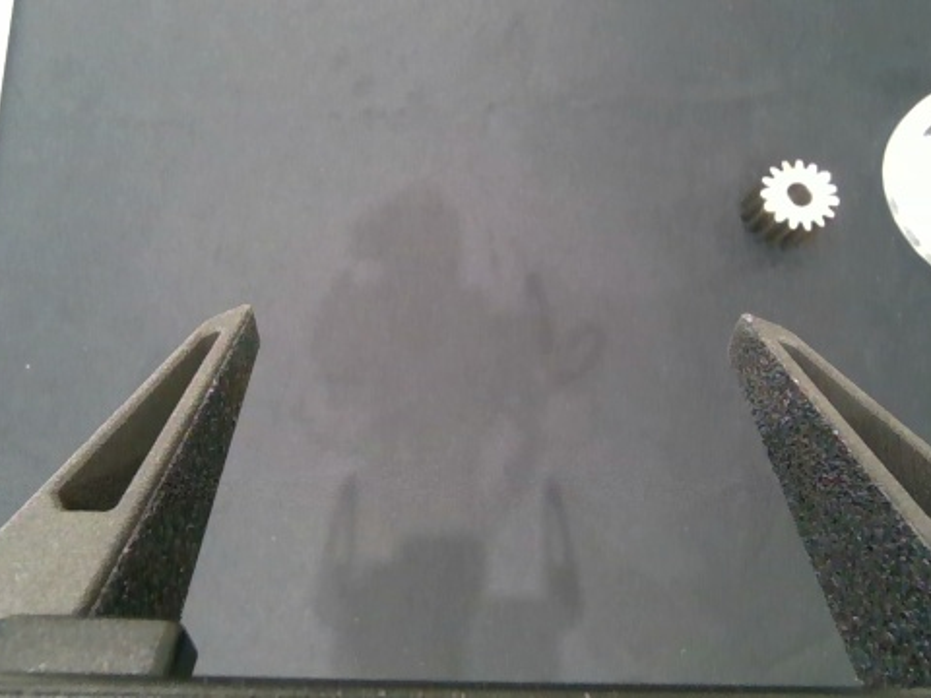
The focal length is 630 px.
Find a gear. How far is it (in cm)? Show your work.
Position in the image: (788, 206)
Edge pixels: (765, 235), (820, 171)
Size in pixels = √((820 - 765)² + (235 - 171)²) = 84 px
Actual size ≈ 4.5 cm
Depth = focal length × actual size / size in pixels = 630 × 4.5 / 84 = 33.8 cm
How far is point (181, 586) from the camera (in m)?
0.088
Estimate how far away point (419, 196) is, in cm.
36.3
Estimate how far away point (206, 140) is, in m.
0.368
